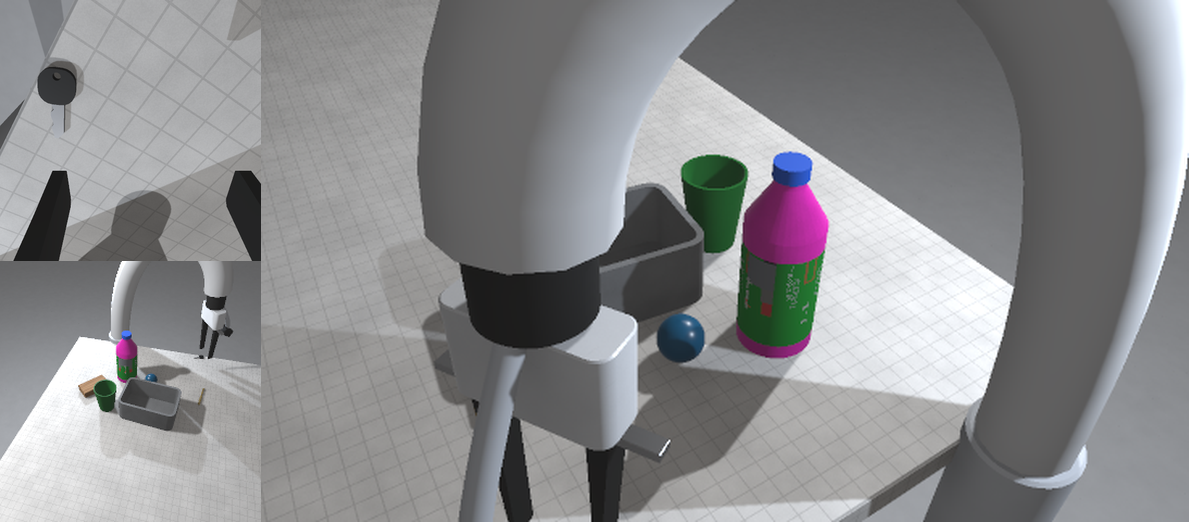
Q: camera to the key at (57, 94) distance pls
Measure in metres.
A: The depth is 0.120 meters.
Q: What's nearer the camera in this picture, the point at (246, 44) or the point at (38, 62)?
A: The point at (246, 44), by the look of it.
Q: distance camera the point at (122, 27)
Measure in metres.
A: The point at (122, 27) sits about 0.110 meters away.
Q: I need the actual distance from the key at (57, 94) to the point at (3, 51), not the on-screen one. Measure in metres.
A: Somewhere around 1.048 meters.
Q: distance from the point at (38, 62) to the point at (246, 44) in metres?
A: Somewhere around 1.037 meters.
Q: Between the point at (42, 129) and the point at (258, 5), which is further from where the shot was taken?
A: The point at (42, 129) is further away.
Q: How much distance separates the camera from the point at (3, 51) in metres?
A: About 0.991 meters from the camera.
